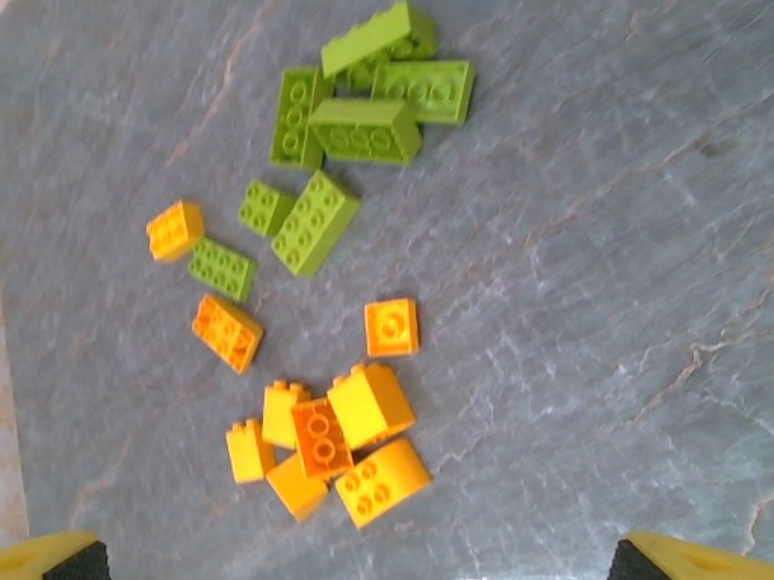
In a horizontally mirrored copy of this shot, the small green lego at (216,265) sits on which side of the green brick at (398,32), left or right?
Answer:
right
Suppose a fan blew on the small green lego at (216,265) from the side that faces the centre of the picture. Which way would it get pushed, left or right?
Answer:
left
